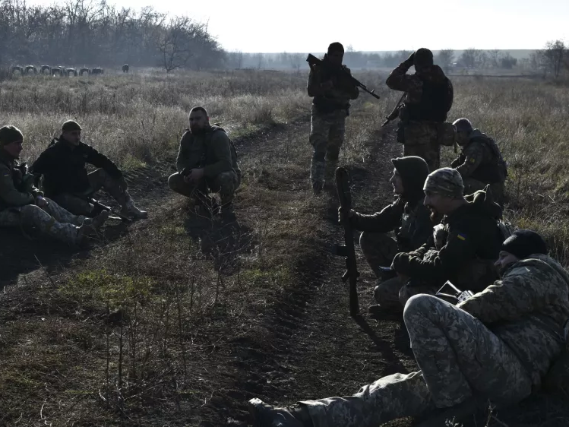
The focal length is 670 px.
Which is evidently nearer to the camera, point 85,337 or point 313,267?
point 85,337

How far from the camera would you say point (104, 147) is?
12.1 m

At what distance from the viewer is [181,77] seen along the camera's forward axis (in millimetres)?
55692

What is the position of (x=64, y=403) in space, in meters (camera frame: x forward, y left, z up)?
(3.73, 1.22, -1.06)

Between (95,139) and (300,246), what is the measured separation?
21.7 feet

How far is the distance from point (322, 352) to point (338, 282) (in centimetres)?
169

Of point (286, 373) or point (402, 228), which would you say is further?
point (402, 228)

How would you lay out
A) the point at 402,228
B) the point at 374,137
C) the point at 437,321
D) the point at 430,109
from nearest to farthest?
the point at 437,321
the point at 402,228
the point at 430,109
the point at 374,137

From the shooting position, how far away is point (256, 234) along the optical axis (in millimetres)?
7669

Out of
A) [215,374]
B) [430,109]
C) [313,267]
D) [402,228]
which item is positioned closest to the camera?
[215,374]

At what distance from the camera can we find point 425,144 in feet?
28.2

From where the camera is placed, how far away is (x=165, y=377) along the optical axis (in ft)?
13.3

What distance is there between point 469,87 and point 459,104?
52.6 feet

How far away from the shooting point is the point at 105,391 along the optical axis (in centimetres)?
383

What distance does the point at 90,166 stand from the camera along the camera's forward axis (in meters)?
11.4

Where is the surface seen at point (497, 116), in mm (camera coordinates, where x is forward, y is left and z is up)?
(18799, -5945, 2698)

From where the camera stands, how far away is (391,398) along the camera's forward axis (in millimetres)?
3663

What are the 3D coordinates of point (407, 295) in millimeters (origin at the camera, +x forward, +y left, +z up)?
(4834, -883, -591)

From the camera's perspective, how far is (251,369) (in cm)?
444

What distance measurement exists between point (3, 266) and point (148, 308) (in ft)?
7.24

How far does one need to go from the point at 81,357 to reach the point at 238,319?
1241 mm

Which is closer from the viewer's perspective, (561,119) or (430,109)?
(430,109)

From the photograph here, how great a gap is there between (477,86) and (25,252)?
121 ft
